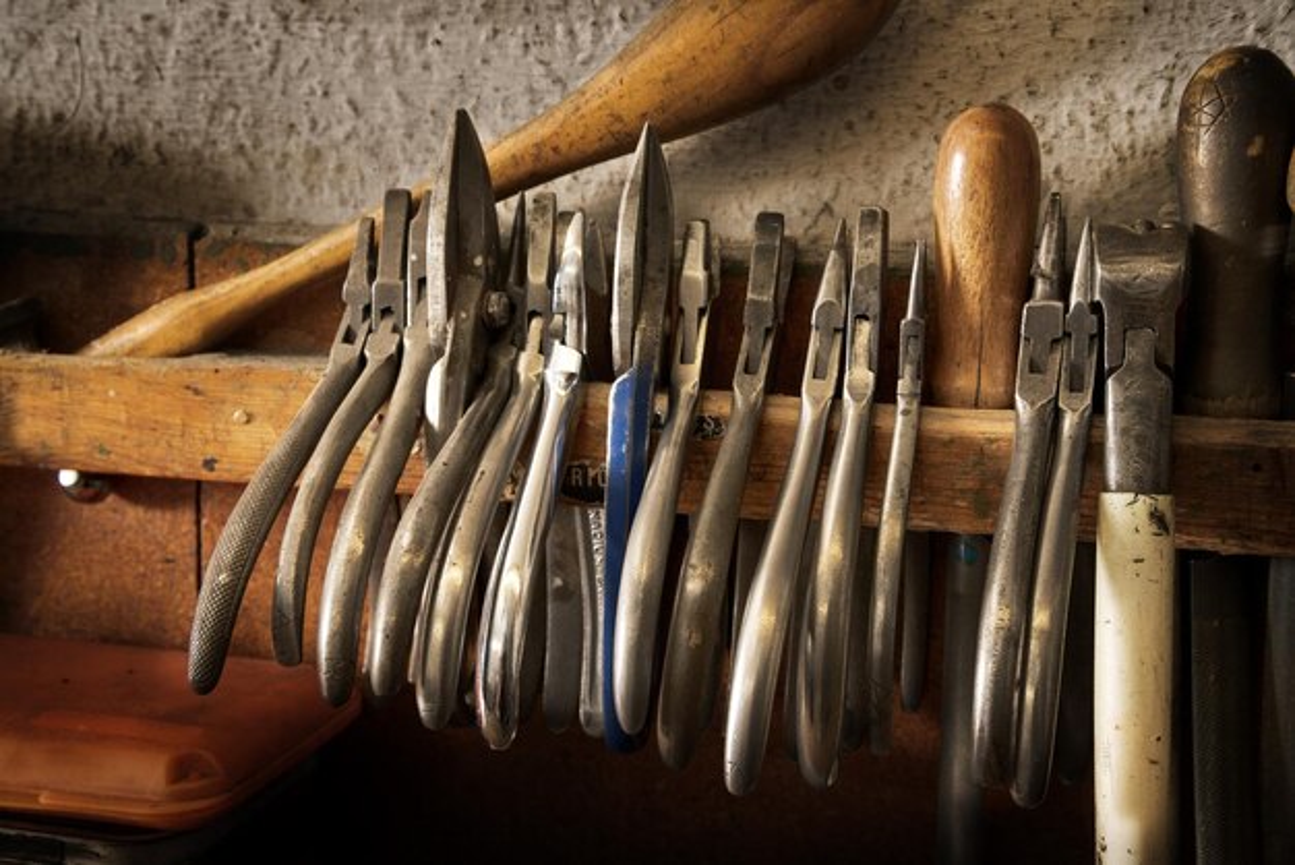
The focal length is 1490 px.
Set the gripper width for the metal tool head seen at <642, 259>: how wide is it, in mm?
About 17 mm
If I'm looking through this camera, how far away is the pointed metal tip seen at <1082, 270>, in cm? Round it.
About 45 cm
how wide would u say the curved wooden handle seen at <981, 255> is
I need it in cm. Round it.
About 3 cm
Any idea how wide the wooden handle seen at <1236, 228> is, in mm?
About 32 mm
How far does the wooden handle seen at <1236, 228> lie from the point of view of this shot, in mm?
About 444 mm
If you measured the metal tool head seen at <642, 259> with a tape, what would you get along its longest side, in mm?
About 75 mm
